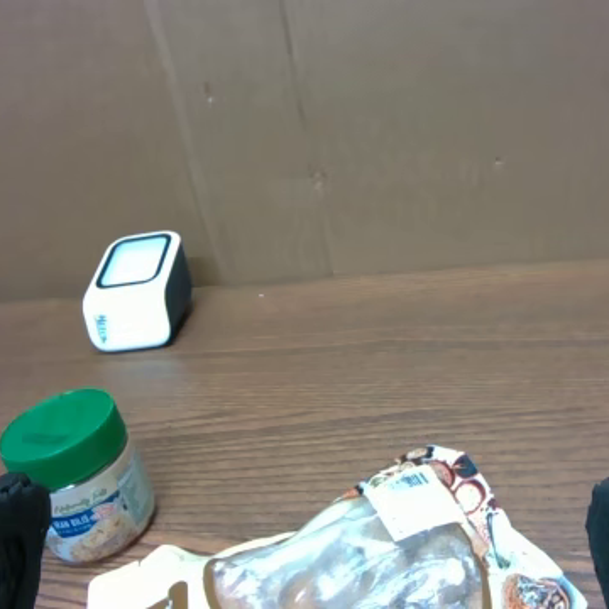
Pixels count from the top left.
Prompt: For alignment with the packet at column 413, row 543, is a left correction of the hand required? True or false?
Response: false

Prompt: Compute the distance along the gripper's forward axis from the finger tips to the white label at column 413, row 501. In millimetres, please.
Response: 144 millimetres

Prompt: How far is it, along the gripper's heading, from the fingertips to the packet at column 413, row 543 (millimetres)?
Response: 118 millimetres

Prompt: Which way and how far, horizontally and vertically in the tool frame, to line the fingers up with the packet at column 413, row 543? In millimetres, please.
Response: 40 millimetres to the right, then 143 millimetres down

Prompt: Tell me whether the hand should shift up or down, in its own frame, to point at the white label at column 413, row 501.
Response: down

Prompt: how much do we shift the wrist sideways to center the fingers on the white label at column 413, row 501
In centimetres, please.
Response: 4.3 centimetres to the right

